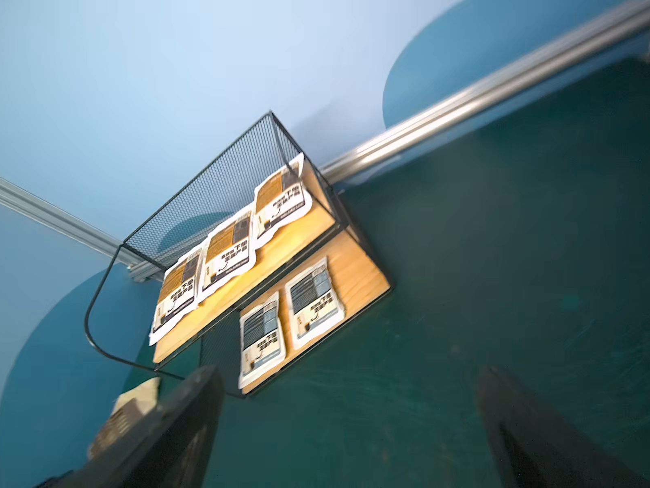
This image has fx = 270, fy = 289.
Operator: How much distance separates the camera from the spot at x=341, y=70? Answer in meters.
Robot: 0.428 m
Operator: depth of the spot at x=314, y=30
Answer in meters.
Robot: 0.393 m
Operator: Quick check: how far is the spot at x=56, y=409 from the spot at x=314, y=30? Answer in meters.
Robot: 0.865 m
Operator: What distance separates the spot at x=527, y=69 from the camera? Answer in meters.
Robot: 0.393 m
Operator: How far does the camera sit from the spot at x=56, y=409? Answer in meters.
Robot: 0.632 m
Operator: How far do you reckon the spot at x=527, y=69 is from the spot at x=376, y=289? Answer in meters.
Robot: 0.391 m
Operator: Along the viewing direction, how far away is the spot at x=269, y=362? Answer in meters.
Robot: 0.451 m
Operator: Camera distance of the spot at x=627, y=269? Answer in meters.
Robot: 0.267 m
